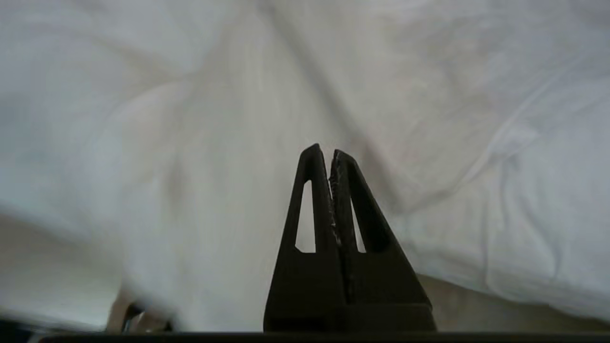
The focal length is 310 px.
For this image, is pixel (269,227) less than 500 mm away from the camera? Yes.
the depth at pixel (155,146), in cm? Approx. 31.1 cm.
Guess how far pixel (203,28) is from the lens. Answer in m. Approx. 0.349 m.
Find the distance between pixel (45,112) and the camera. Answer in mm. Approx. 337 mm.
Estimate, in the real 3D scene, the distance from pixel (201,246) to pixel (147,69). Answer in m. Approx. 0.209 m.
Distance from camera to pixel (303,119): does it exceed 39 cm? No.
